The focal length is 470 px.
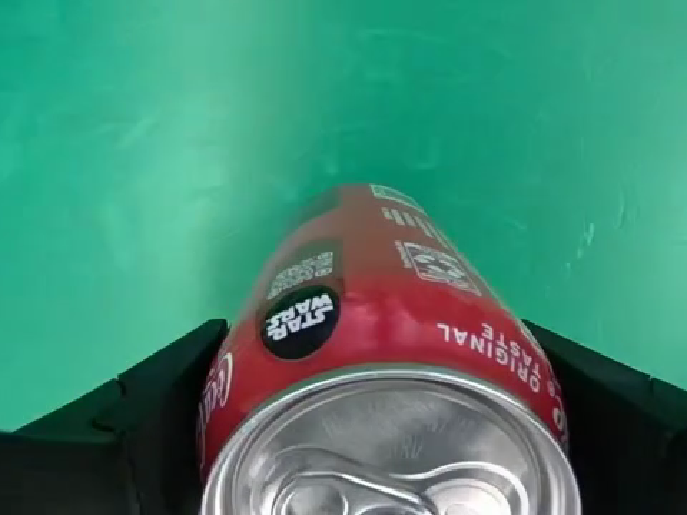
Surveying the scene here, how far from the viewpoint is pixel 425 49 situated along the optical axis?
213mm

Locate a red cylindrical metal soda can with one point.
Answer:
(384, 344)

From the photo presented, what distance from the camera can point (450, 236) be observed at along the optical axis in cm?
22.3

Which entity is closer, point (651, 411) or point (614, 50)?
point (651, 411)

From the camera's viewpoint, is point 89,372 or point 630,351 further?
point 630,351

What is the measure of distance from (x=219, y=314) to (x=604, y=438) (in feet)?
0.56

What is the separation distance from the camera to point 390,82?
0.697 ft

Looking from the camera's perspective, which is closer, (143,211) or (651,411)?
(651,411)

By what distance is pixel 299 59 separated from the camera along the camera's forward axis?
0.677 ft

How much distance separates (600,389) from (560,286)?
17.3cm

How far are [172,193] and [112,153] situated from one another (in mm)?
31

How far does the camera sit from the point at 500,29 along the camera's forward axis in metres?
0.22

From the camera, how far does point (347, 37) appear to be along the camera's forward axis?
20.8 centimetres

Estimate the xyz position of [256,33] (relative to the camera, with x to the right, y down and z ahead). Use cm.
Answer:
(-3.8, -9.9, 20.3)

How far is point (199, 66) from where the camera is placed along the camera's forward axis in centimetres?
20.1

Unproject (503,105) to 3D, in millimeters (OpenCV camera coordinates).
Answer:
(75, -72, 220)

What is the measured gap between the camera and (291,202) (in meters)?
0.21

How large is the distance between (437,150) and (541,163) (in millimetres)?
52
